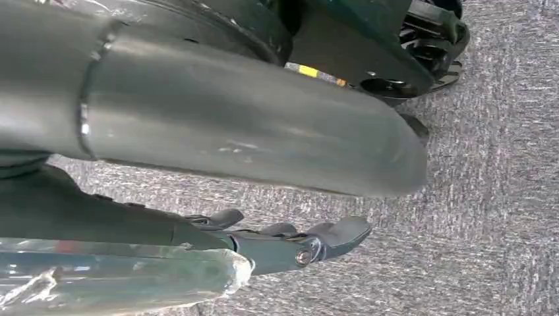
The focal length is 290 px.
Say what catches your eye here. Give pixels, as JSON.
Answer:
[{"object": "carpet", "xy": [500, 197]}]

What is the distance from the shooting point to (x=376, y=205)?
14.90 inches

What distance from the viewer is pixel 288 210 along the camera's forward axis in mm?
408
